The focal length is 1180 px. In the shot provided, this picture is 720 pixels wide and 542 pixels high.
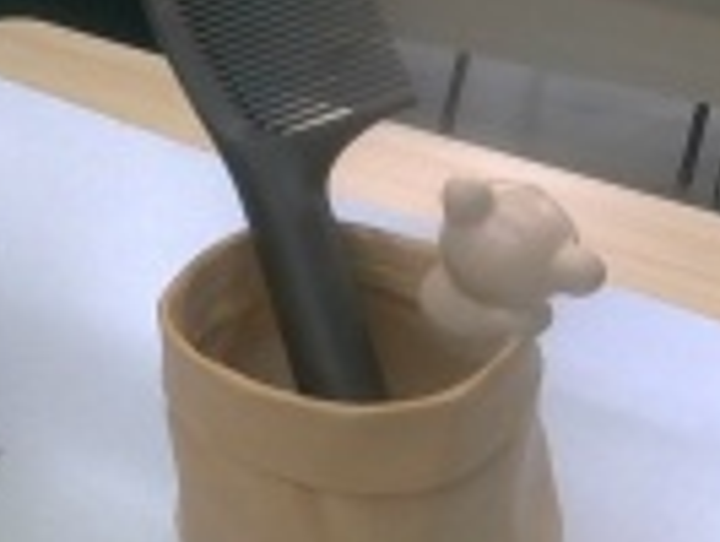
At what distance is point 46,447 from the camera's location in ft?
1.062

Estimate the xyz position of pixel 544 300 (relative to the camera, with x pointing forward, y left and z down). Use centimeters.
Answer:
(22.9, -3.6, 0.5)

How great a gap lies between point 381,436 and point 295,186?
2.51 inches

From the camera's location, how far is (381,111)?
10.35 inches

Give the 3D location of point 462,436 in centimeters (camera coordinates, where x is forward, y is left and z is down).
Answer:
(22.0, -1.9, 3.0)

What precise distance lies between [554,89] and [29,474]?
77.76 inches

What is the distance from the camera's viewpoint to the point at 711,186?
6.076 feet

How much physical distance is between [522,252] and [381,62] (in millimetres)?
69

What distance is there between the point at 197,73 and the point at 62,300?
0.481ft

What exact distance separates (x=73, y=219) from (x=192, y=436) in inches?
8.18

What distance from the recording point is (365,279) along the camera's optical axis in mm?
272

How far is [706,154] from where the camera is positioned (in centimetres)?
193.0

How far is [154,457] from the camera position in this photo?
1.049 ft

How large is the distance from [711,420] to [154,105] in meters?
0.327

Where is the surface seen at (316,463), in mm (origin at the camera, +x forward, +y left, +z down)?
(219, 8, 34)

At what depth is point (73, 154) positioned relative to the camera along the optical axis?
18.52 inches

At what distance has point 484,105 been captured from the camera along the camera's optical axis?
2.156 m

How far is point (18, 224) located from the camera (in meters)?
0.425
